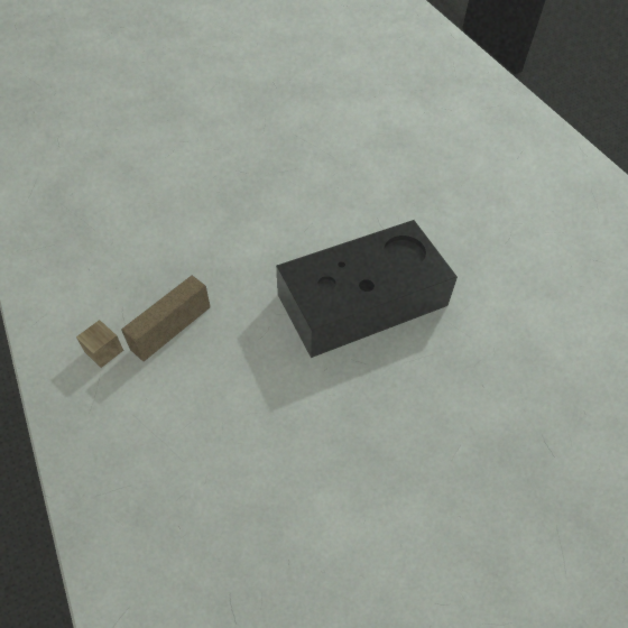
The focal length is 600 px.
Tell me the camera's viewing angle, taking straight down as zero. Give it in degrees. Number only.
36
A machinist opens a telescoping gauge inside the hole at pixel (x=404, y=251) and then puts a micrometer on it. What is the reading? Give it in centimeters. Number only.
4
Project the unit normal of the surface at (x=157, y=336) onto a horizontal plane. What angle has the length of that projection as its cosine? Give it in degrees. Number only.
0
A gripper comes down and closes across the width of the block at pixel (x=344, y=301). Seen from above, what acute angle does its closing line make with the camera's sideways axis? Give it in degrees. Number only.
64
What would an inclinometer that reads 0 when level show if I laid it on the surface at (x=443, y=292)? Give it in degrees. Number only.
90
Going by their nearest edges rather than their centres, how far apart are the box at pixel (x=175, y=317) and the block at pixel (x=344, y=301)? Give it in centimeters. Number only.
6
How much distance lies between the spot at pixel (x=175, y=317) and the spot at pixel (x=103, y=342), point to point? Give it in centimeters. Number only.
6
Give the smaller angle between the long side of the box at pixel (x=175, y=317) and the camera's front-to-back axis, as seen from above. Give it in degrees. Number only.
40
